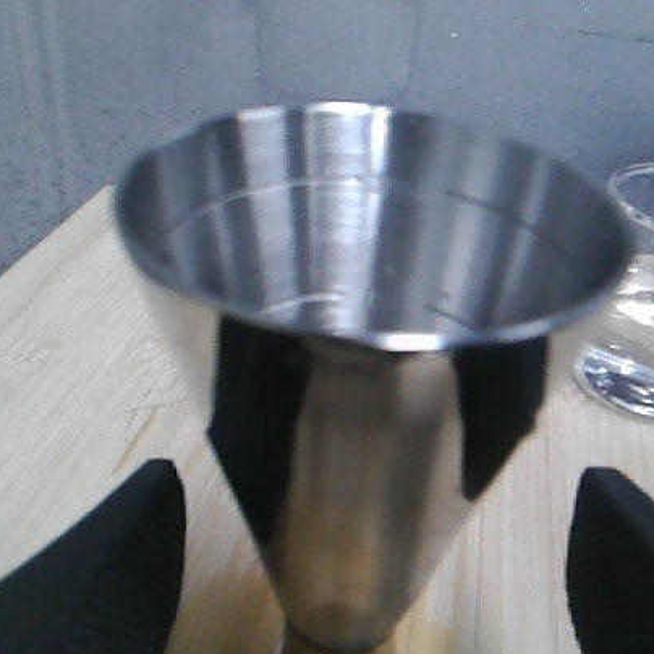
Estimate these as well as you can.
### Please tell me the depth of the jigger located at (377, 279) as seen from the camera. Reply in plain English.
Relative to the camera, the jigger located at (377, 279) sits at a depth of 4in.

